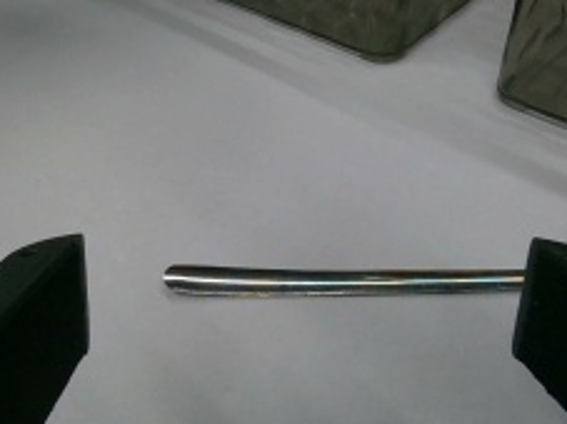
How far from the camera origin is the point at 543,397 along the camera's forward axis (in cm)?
12.8

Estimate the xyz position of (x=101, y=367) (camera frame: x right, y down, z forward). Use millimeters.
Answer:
(-49, 42, 142)

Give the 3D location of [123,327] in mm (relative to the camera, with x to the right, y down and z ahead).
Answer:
(-45, 33, 150)

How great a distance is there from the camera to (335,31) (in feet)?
0.750

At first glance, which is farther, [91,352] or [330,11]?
[330,11]

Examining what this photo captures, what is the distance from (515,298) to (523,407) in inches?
1.19

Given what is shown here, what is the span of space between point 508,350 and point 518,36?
0.104m

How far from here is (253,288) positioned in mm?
155

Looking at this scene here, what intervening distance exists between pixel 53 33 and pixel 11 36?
0.025m

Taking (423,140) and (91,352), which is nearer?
(91,352)

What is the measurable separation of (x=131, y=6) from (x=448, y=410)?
248 mm

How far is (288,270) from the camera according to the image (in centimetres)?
15.7

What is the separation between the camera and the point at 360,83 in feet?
0.710

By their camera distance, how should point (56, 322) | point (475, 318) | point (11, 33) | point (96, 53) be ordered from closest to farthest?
1. point (56, 322)
2. point (475, 318)
3. point (96, 53)
4. point (11, 33)

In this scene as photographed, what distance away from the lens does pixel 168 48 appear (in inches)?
9.79

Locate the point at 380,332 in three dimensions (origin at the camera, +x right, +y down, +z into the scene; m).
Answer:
(0.025, 0.032, 0.143)

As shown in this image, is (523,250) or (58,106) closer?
(523,250)

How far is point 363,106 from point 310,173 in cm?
4.0

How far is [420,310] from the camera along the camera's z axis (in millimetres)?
147

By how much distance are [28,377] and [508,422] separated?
0.342 feet

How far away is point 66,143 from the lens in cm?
20.9

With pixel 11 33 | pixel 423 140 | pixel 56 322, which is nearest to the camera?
pixel 56 322

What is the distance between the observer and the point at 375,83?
21.6cm
